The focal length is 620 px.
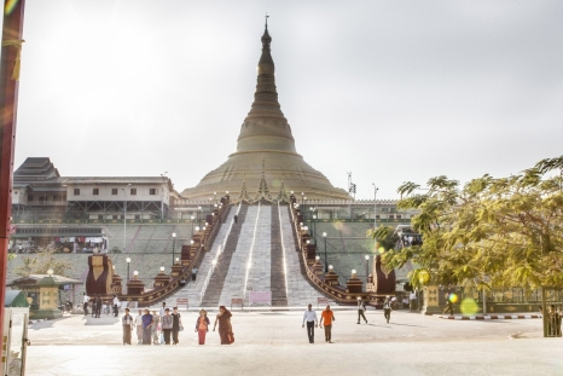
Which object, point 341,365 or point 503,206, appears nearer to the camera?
point 341,365

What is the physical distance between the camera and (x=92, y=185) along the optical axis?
77634mm

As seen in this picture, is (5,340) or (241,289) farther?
(241,289)

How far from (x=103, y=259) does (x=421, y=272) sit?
2154cm

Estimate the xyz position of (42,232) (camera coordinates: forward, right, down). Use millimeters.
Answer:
(66354, -25184, 4754)

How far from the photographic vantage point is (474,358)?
39.0 ft

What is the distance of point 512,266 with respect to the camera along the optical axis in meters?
17.5

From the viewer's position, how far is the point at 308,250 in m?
43.6

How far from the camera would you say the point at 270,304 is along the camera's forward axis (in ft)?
114

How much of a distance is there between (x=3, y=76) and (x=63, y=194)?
3152 inches

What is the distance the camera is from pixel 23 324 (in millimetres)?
8647

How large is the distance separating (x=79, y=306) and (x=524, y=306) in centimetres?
2617

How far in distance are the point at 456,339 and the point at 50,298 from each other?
19.5 metres

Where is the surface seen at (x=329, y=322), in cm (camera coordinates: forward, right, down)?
(1802, 140, 394)

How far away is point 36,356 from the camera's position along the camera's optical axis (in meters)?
13.4

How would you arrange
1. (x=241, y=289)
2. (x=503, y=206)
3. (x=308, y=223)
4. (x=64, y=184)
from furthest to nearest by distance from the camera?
(x=64, y=184) > (x=308, y=223) > (x=241, y=289) > (x=503, y=206)

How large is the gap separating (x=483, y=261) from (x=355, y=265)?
31541 mm

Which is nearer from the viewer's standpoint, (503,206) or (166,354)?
(166,354)

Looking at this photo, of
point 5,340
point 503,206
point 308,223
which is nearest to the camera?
point 5,340

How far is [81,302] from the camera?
41398 millimetres

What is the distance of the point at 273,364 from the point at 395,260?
1326 centimetres

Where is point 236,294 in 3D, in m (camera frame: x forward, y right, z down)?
(36.72, -2.69, 6.32)

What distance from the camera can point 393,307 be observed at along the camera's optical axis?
111 feet
